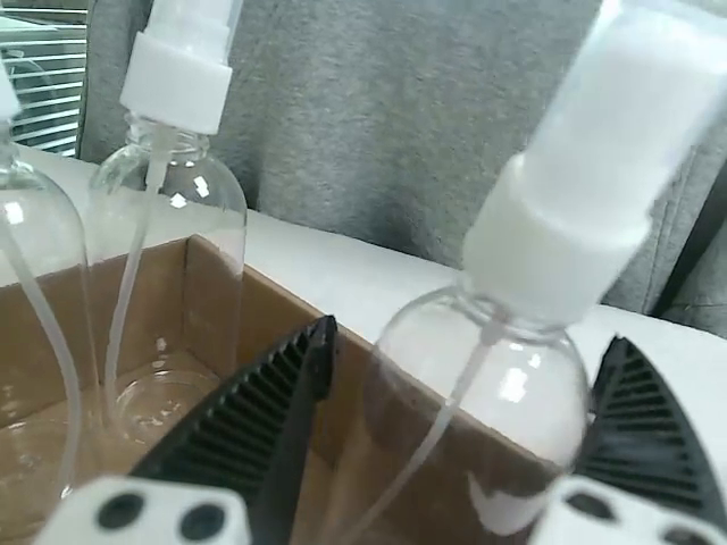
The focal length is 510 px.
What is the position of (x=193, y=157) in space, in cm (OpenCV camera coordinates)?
(-4.1, -2.7, 13.0)

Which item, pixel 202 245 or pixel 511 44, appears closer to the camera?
pixel 202 245

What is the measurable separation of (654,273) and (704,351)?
0.194 feet

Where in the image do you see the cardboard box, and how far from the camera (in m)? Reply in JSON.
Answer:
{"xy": [203, 285], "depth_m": 0.145}

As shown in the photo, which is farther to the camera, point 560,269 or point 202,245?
point 202,245

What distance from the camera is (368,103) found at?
0.319m

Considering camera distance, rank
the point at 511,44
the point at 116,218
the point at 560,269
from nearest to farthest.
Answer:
the point at 560,269 < the point at 116,218 < the point at 511,44

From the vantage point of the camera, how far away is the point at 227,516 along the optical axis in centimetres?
7.1

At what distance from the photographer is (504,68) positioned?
286 mm

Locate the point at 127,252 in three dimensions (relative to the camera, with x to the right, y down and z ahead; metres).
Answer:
(-0.059, -0.003, 0.133)

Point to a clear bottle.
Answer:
[487,385]

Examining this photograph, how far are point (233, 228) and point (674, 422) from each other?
11.1 cm

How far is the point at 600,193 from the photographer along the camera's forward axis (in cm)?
8.5

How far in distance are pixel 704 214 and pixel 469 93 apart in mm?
167

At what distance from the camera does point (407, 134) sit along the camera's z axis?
1.051 ft

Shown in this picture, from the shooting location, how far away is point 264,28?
1.049 ft

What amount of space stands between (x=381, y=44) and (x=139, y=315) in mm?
225

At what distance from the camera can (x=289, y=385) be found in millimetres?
109

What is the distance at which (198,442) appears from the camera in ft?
0.295
